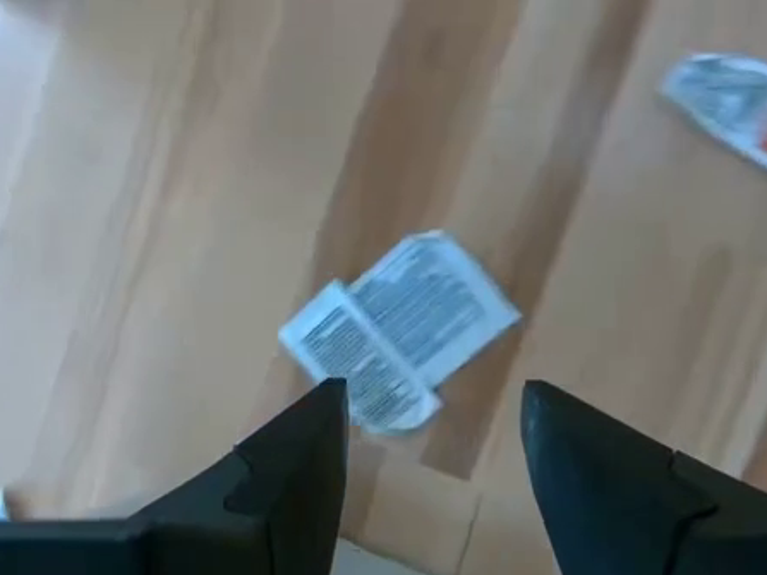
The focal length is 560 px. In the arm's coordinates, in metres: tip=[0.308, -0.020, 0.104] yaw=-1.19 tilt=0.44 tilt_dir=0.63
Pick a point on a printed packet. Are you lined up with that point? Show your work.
Printed packet: pixel (402, 330)
Spot straight below the gripper: (451, 385)
Gap right in the picture: about -0.018 m
Gap up in the picture: about 0.021 m
Picture right, in the arm's axes = (cos(yaw), sin(yaw)) = (cos(-1.19), sin(-1.19)) = (0.372, -0.928)
Picture up, in the arm's axes = (-sin(yaw), cos(yaw)) = (0.928, 0.372)
Move = gap right * picture right + gap up * picture up = -0.018 * (0.372, -0.928) + 0.021 * (0.928, 0.372) = (0.013, 0.025) m
New position = tip + move = (0.308, -0.020) + (0.013, 0.025) = (0.321, 0.005) m
Distance to move = sqrt(0.013^2 + 0.025^2) = 0.028 m
Lined up (within 0.02 m)? 0.028 >= 0.02, so no
